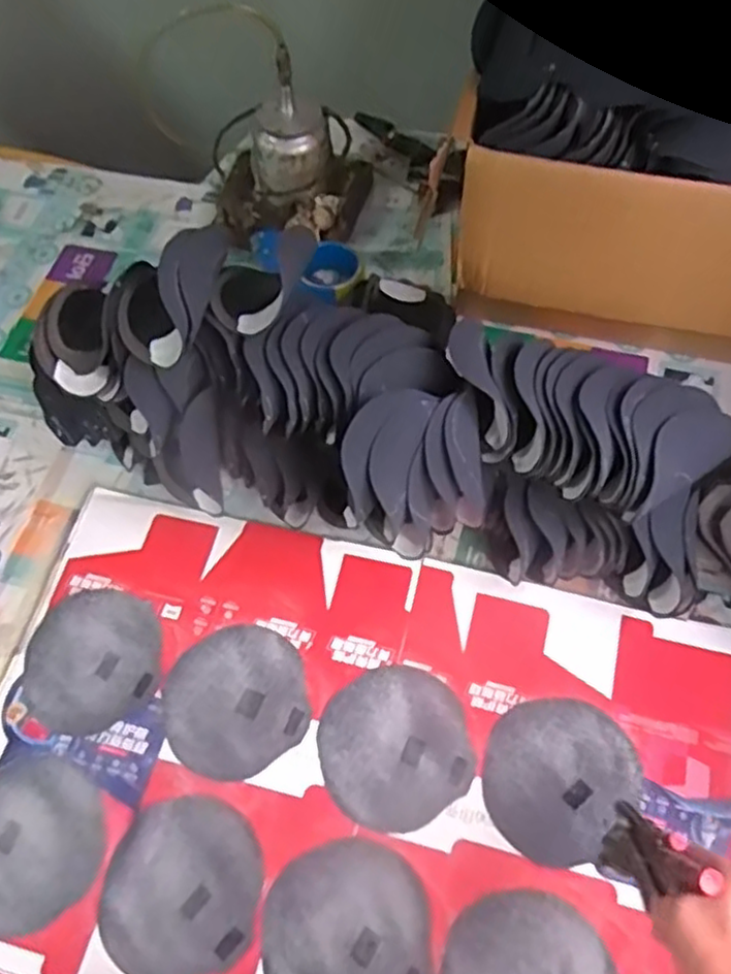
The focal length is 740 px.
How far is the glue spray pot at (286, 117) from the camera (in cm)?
97.5
